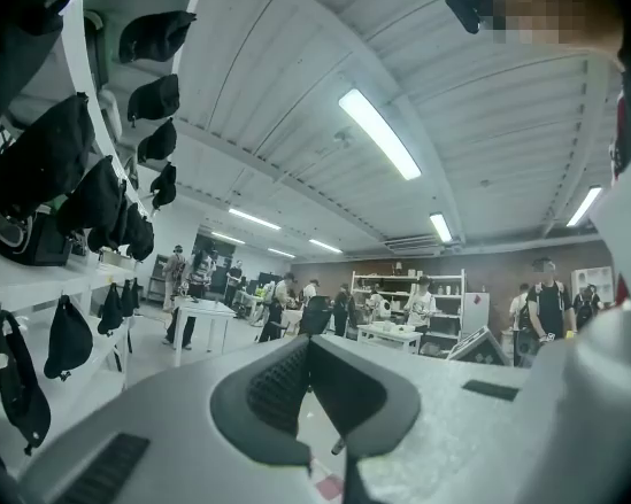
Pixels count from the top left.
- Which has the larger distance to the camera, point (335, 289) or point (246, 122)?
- Point (335, 289)
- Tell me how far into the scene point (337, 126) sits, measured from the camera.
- 1.64 m
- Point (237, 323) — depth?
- 3.82 m
